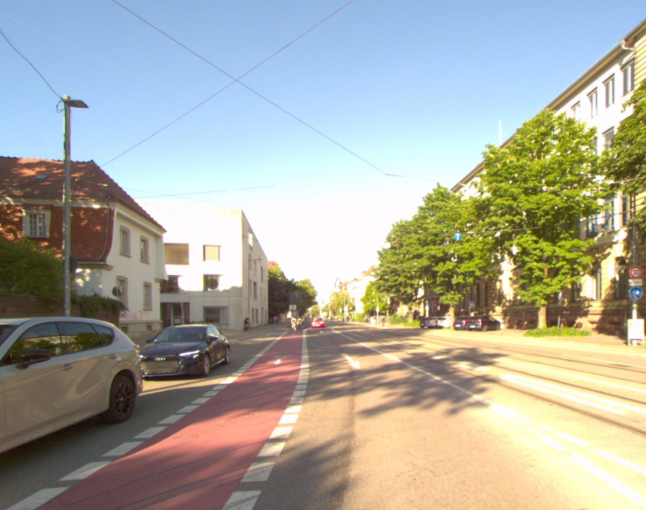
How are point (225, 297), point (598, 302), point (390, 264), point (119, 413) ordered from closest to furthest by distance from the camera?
point (119, 413) → point (598, 302) → point (225, 297) → point (390, 264)

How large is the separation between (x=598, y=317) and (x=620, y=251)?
491cm

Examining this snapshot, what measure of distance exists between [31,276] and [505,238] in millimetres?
23997

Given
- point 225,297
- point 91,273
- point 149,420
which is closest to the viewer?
point 149,420

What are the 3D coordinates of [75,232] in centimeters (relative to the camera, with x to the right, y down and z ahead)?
(-1300, -98, 2367)

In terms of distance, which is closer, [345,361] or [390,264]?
[345,361]

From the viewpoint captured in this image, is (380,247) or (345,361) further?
(380,247)

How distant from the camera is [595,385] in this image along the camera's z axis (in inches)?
304

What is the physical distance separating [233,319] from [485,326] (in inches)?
1078

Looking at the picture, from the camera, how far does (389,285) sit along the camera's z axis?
174 ft

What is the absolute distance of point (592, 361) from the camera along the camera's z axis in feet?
39.1

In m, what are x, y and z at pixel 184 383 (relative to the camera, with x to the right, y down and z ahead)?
(-3.65, 3.46, 10.68)

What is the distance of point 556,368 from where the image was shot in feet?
34.3

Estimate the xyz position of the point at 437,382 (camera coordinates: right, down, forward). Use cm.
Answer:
(280, 307, 886)

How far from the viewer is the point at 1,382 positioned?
4.44 m

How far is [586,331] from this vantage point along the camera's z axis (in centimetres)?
2331

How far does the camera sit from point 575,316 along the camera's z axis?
2790 centimetres

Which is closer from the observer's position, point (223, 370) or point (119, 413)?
point (119, 413)

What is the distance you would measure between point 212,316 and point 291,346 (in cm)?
3334

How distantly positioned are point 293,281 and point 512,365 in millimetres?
70926

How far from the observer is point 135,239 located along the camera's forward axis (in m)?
27.9

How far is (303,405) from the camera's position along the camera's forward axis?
7327 millimetres

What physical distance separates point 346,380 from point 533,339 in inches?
724
